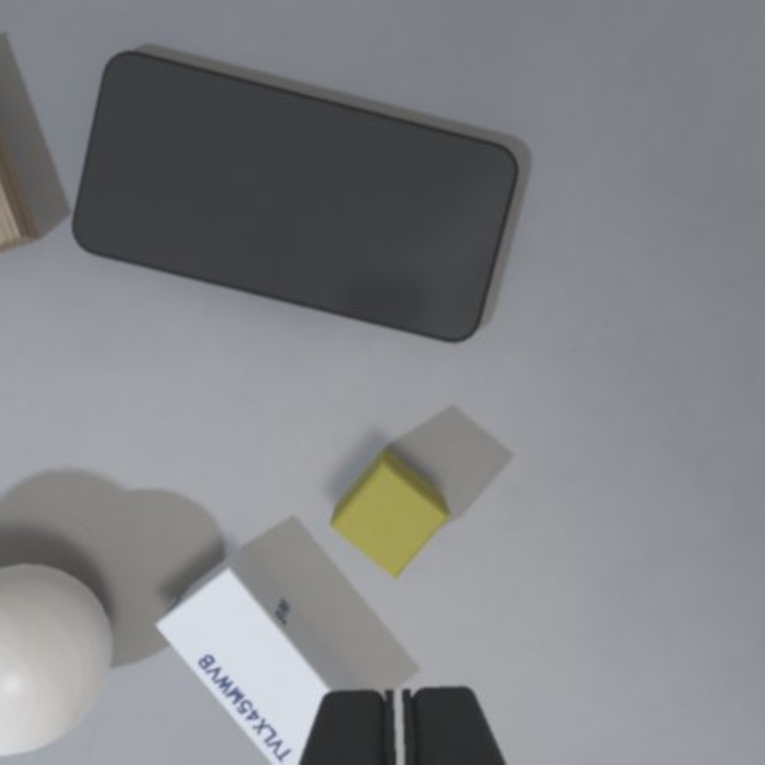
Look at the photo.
[request] my fingertips and the box at x=254, y=655, less than 9 cm apart?
[A] No
[B] Yes
[reply] A
[request] The phone at x=292, y=196 — left of the gripper or not?
[A] No
[B] Yes
[reply] B
[request] How far forward along the tool axis does the cube at x=389, y=513 sit relative to the gripper's fingertips?
[A] 6.8 cm
[B] 10.7 cm
[C] 26.6 cm
[D] 16.9 cm
[reply] D
[request] how far to strafe and how far to raise or lower to aim at pixel x=622, y=53
[A] left by 8.8 cm, up by 15.9 cm
[B] left by 8.8 cm, down by 15.9 cm
[C] right by 8.8 cm, down by 15.9 cm
[D] right by 8.8 cm, up by 15.9 cm
[reply] D
[request] How far left or right should I steer the arm to line up with the ball at x=13, y=660?
[A] left by 12.3 cm
[B] right by 12.3 cm
[reply] A
[request] which way to nudge the arm for pixel x=268, y=110, left or right
[A] right
[B] left
[reply] B
